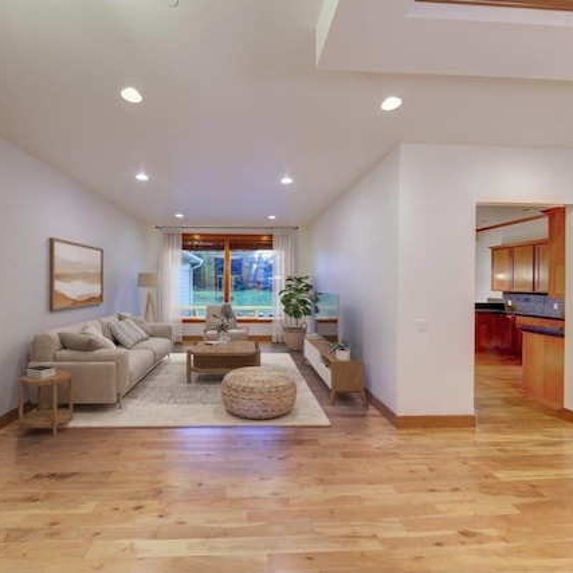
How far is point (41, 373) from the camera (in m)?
3.074
